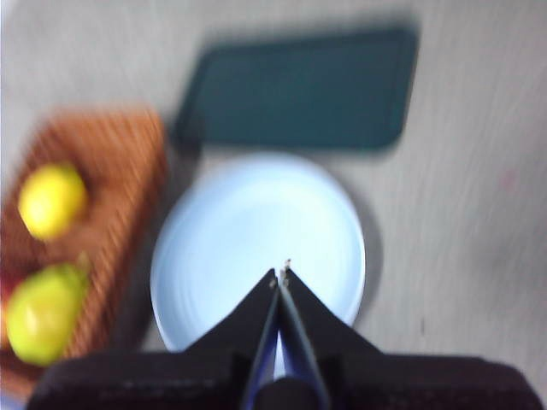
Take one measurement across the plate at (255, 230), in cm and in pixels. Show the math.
Real size ≈ 20.2 cm
Edge pixels: (152, 262), (361, 232)
Apparent size = √((361 - 152)² + (262 - 232)²) = 211 px
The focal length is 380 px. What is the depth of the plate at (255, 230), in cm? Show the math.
Depth = focal length × real size / apparent size = 380 × 20.2 / 211 = 36.4 cm
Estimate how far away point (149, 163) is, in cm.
38.5
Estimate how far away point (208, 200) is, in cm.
39.8
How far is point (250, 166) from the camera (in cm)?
39.2
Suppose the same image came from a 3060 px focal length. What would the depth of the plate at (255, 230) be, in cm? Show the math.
Depth = focal length × real size / apparent size = 3060 × 20.2 / 211 = 292.9 cm
